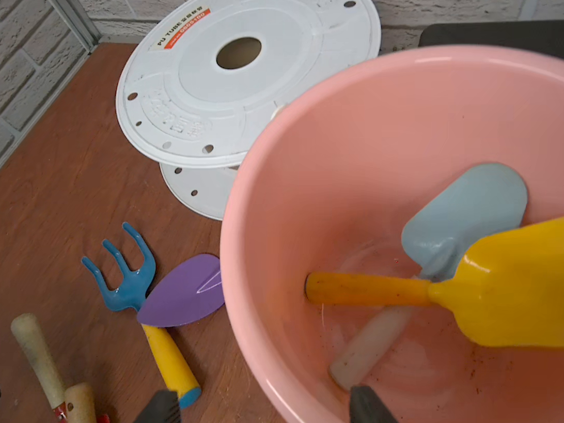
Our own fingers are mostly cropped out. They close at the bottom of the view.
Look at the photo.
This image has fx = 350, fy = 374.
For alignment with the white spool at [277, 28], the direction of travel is right.
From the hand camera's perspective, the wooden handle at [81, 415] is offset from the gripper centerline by 211 mm down.
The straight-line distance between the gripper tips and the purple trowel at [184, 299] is 284 mm.
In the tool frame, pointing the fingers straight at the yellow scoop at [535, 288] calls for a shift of 149 mm right and 34 mm down.
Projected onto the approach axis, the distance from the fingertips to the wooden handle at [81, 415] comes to 143 mm.
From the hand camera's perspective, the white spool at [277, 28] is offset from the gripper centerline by 85 mm up.
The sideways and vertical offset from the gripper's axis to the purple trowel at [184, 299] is 87 mm left and 151 mm down.
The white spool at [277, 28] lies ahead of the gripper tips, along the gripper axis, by 386 mm.
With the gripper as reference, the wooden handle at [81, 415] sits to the left.
